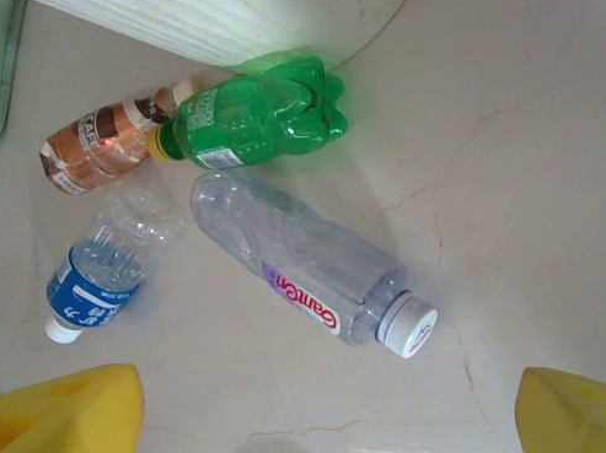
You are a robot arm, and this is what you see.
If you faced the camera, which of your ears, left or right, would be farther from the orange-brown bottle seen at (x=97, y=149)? left
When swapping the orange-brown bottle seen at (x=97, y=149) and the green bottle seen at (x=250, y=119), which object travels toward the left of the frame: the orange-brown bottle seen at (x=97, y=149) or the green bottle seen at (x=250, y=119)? the green bottle
